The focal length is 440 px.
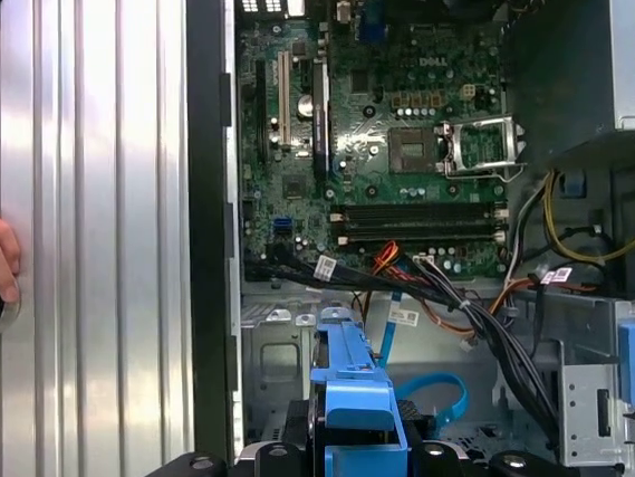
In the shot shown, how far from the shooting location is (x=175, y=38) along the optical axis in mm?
437

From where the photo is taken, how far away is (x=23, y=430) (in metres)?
0.416

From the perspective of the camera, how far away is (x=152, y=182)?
1.406 ft

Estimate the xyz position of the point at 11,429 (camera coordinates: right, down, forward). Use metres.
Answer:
(-0.292, 0.183, 0.415)

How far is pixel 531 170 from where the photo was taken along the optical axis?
39.5 centimetres

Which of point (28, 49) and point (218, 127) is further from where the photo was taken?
point (28, 49)

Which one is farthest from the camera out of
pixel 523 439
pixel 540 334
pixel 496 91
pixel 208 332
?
pixel 496 91

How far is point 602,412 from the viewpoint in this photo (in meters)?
0.260

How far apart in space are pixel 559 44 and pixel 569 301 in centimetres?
19.3

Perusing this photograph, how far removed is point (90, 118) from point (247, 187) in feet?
0.560

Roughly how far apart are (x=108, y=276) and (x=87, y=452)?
6.71 inches

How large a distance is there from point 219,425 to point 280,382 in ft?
0.569

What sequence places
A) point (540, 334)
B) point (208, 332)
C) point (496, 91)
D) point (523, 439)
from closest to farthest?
point (208, 332)
point (540, 334)
point (523, 439)
point (496, 91)

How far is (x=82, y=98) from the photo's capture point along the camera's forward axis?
0.431 meters

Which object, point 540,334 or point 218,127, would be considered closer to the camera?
point 218,127

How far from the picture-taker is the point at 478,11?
36.3cm

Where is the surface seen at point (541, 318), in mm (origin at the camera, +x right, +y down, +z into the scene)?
(172, 62, 335)

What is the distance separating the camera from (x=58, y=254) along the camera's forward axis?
1.395ft

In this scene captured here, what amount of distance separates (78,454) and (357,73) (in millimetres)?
449

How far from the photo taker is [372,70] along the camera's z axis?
0.418 metres

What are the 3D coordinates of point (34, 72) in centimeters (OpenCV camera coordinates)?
(-27.6, -16.2, 43.3)

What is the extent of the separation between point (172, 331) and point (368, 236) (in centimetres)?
20.7

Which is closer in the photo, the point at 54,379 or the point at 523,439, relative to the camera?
the point at 523,439
